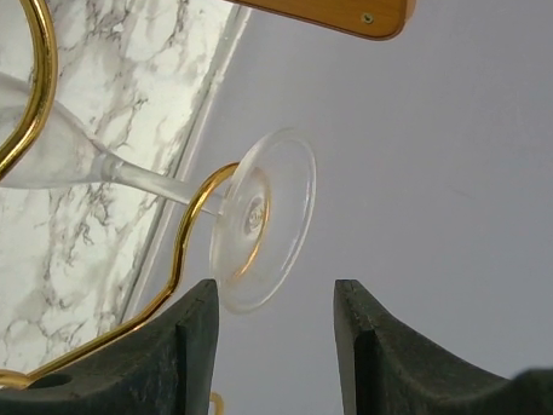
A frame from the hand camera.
how far is point (433, 271) from point (150, 24) in real life
38.9 centimetres.

Give me the depth of point (424, 28).
52.9 centimetres.

For point (150, 24) and point (156, 414), whose distance to the camera is larger?
Point (150, 24).

How far away from the viewer does point (379, 243) sit?
52.8 centimetres.

What's the distance to point (433, 271) from the camera position?
50.0 centimetres.

I want to know how far point (401, 241) is from the camera.
51.8 centimetres.

Depth to point (465, 321), please.
48.1 centimetres.

Find the real distance, not the image one, between point (379, 243) and point (156, 414).
46.9 centimetres.

